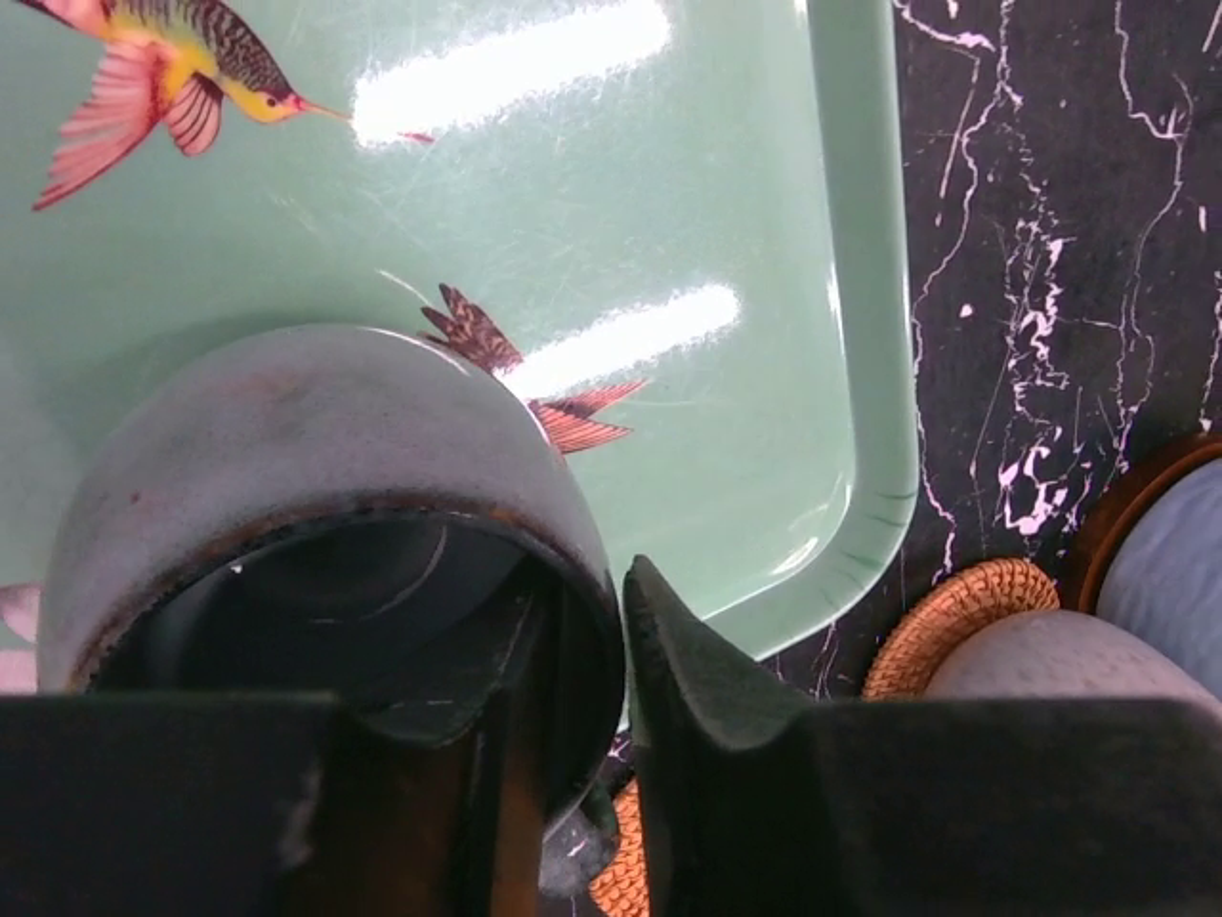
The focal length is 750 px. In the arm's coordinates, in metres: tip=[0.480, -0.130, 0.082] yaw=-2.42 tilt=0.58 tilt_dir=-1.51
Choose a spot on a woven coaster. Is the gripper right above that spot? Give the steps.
Woven coaster: pixel (990, 591)
Spot straight below the gripper: (512, 455)
Error right in the picture ≈ 0.185 m
Error up in the picture ≈ -0.086 m
Picture right, in the arm's axes = (cos(yaw), sin(yaw)) = (cos(-2.42), sin(-2.42)) = (-0.751, -0.661)
Picture up, in the arm's axes = (-sin(yaw), cos(yaw)) = (0.661, -0.751)
Move = error right · picture right + error up · picture up = 0.185 · (-0.751, -0.661) + (-0.086) · (0.661, -0.751) = (-0.196, -0.058) m
Target = tip + move = (0.480, -0.130) + (-0.196, -0.058) = (0.284, -0.188) m
Distance to move = √((-0.196)² + (-0.058)²) = 0.204 m
Lined up (within 0.02 m)? 0.204 ≥ 0.02, so no
